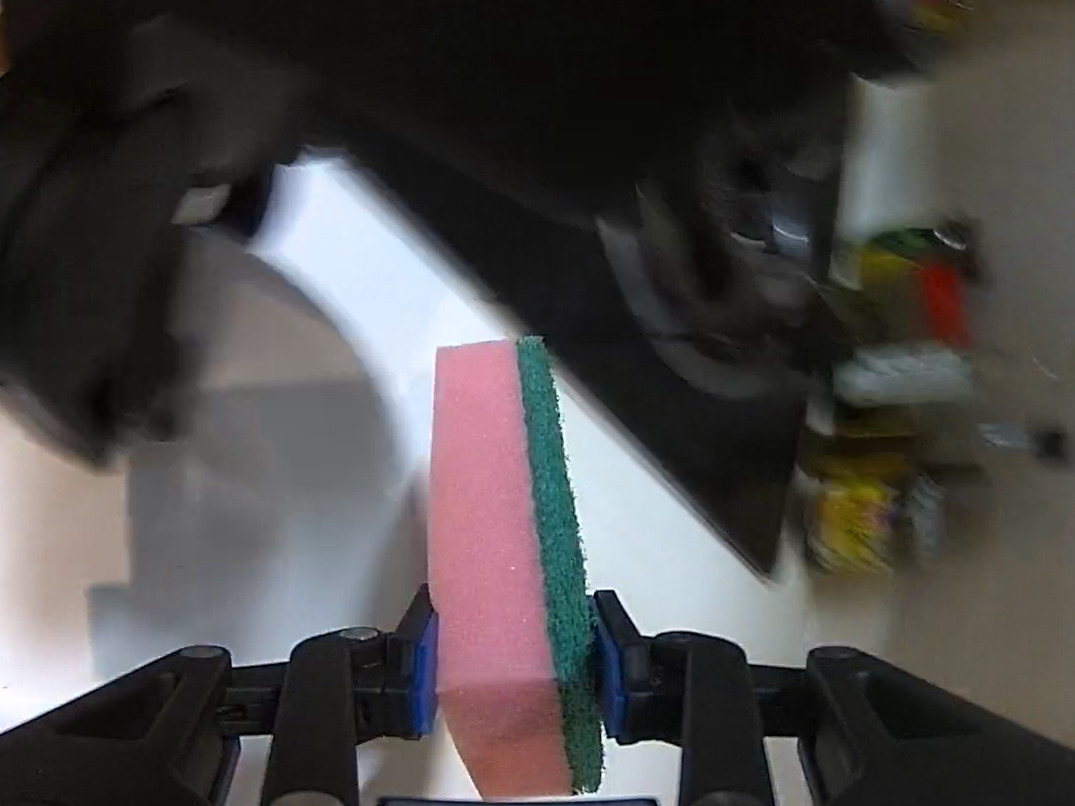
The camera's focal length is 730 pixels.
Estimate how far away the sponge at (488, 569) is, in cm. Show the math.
Actual span ≈ 2.7 cm
Edge pixels: (430, 574), (582, 563)
Span in pixels = √((582 − 430)² + (574 − 563)²) = 152 px
Depth = focal length × actual span / span in pixels = 730 × 2.7 / 152 = 13.0 cm
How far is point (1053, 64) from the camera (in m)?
0.622
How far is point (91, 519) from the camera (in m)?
0.217
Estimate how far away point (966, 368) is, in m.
0.450
